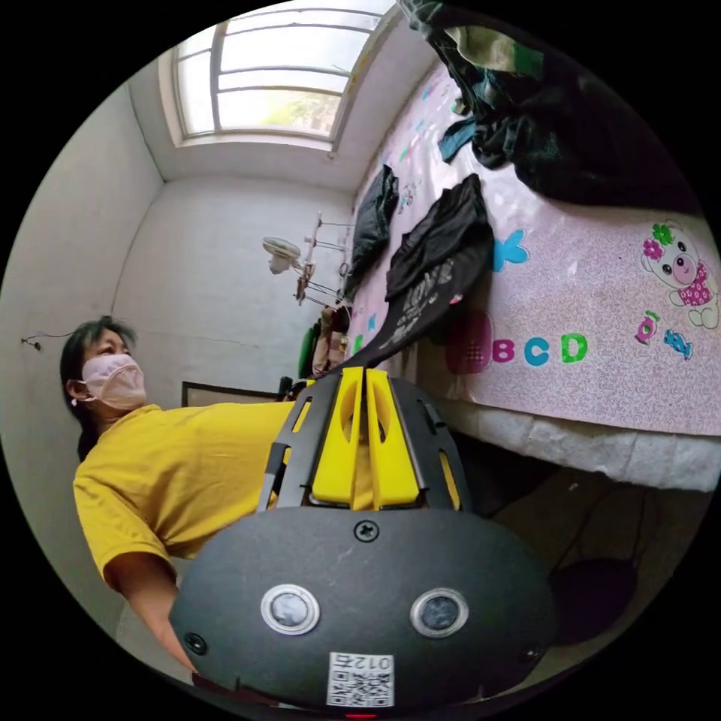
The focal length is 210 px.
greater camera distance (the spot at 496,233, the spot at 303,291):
spot at 303,291
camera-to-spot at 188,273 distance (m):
2.03
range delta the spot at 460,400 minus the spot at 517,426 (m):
0.15
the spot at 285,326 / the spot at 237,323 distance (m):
0.60
